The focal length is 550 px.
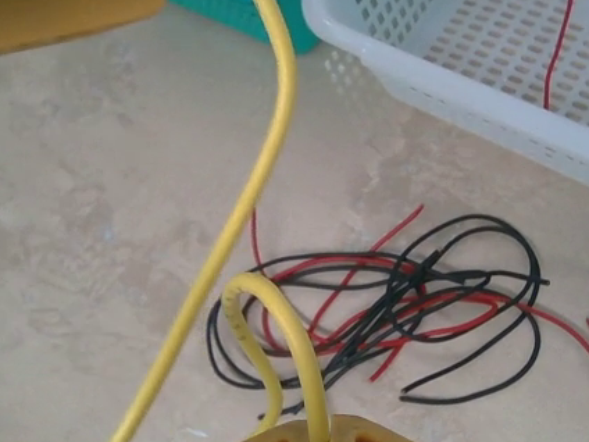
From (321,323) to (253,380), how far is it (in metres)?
0.058

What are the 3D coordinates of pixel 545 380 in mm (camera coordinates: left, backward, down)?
(-148, -309, 94)

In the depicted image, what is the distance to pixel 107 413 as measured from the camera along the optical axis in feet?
1.231

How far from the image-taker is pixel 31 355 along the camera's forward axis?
1.343 feet

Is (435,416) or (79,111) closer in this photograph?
(435,416)

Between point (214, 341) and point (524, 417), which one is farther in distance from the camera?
point (214, 341)

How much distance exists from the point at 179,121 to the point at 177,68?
55 mm

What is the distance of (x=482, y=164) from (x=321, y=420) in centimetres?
32.4

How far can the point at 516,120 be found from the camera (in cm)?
26.5

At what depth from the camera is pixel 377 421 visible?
1.070ft

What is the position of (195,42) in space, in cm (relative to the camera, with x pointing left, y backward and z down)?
(8.6, -48.7, -15.5)

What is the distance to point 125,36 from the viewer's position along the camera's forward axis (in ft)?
1.680

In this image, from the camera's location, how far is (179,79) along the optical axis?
0.475 m

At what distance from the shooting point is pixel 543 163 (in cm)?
35.1

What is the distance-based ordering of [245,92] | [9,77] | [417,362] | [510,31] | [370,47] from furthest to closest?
[9,77] > [245,92] > [510,31] > [417,362] > [370,47]

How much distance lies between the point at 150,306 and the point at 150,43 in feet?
0.797

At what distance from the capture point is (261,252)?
15.42 inches
